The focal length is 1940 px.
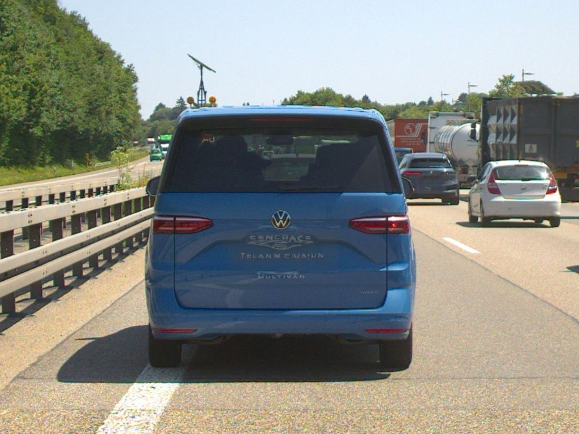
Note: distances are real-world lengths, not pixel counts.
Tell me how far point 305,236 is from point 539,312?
644cm

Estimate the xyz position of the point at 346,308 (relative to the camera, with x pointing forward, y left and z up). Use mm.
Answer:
(12844, -376, -605)

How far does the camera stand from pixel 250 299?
1284 cm

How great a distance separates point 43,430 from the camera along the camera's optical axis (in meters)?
10.8

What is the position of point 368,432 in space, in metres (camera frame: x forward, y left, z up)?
(10.83, -0.44, -1.19)

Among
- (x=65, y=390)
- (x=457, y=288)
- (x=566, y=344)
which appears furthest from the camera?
(x=457, y=288)

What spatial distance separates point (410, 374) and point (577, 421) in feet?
7.92

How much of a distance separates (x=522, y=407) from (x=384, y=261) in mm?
1573

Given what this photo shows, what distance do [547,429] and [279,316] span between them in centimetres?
250

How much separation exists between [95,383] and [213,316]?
0.93m

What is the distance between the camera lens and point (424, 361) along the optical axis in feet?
43.7

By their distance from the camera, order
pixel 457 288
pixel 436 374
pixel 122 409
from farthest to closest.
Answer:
1. pixel 457 288
2. pixel 436 374
3. pixel 122 409

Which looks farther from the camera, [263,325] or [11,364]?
[11,364]

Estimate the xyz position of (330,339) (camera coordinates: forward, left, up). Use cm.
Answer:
(1272, -27, -80)

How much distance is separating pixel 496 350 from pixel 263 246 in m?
3.15

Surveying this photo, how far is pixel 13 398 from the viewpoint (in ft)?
40.1

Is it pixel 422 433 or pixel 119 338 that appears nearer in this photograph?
pixel 422 433

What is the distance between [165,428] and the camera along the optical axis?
1087 cm

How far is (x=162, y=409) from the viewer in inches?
459

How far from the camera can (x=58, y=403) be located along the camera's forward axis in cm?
1199

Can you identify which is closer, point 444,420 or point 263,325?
point 444,420

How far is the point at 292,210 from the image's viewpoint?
12.8 m

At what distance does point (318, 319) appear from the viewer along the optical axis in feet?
41.8
